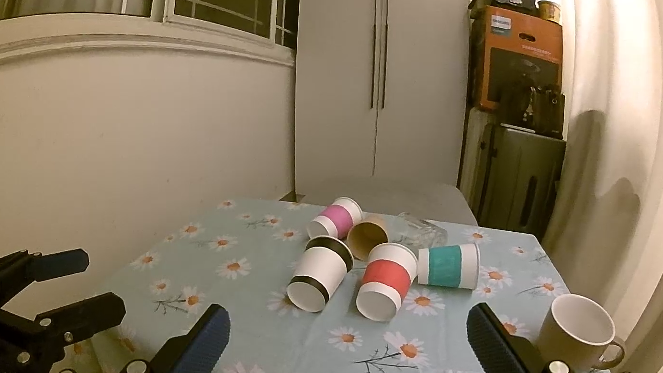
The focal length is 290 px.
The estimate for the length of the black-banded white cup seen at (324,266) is eleven centimetres.
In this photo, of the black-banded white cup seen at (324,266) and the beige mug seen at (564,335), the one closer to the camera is the beige mug.
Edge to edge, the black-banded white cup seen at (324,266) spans six centimetres.
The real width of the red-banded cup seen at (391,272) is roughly six centimetres.
